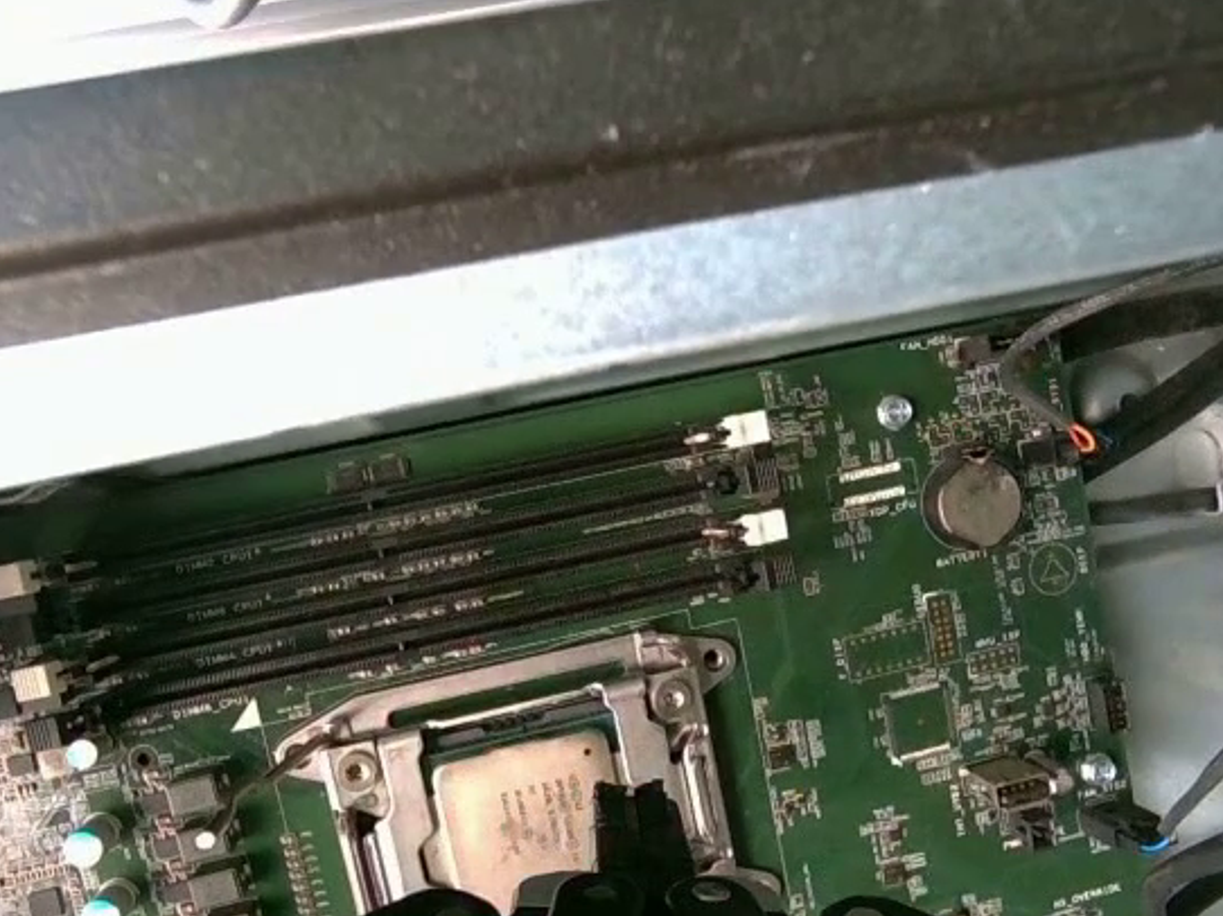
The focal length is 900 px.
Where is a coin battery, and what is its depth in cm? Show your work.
Position in the image: (973, 499)
Edge pixels: (936, 466), (1008, 538)
Apparent span = sqrt((1008 - 936)^2 + (538 - 466)^2) = 102 px
Real span ≈ 2.3 cm
Depth = focal length * real span / apparent span = 900 * 2.3 / 102 = 20.3 cm
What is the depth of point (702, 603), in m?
0.206
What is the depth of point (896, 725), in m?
0.212
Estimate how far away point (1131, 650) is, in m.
0.234
